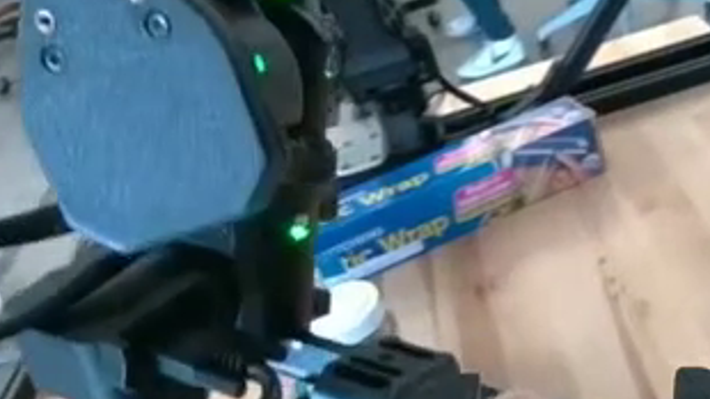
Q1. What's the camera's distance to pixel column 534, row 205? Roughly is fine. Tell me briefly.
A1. 64cm, roughly.

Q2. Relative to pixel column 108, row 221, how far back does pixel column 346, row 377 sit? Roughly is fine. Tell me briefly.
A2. Roughly 5cm farther from the camera.

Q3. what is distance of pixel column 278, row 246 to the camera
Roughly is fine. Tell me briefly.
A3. 27cm, roughly.

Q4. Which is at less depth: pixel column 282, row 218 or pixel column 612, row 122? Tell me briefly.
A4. Pixel column 282, row 218 is the nearer one.

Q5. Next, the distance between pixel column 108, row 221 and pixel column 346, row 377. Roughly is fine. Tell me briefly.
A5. roughly 10cm

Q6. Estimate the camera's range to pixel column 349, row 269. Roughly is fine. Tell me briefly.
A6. 64cm, roughly.

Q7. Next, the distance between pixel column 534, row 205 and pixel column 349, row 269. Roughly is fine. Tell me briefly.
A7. It's about 17cm.

